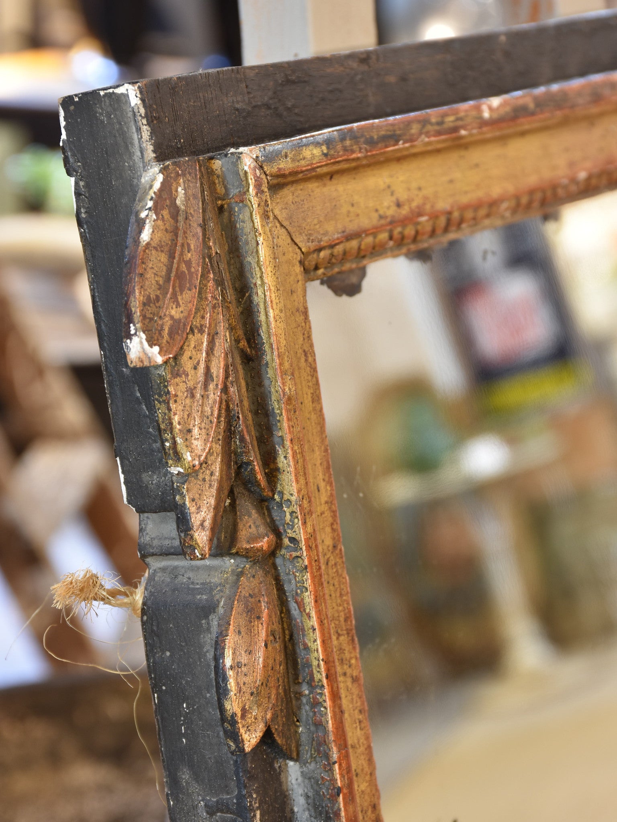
Q: How far is the worn gold leaf located at x=163, y=263 to the carved acanthus leaf located at x=211, y=431, in metres? Answer in a sentence.
A: The carved acanthus leaf located at x=211, y=431 lies at a distance from the worn gold leaf located at x=163, y=263 of about 0.045 m.
Q: Work out how far the carved acanthus leaf located at x=211, y=431 is from the camera's viewpoint. [metres] Answer in a sentence.
A: The range from the camera to the carved acanthus leaf located at x=211, y=431 is 0.317 m.
Q: distance camera the worn gold leaf located at x=163, y=263
[metres] Answer in a sentence.
A: The camera is separated from the worn gold leaf located at x=163, y=263 by 0.308 m.
Q: depth of the spot at x=149, y=128
[metres] Answer in a sentence.
A: The camera depth at the spot at x=149, y=128 is 0.318 m.
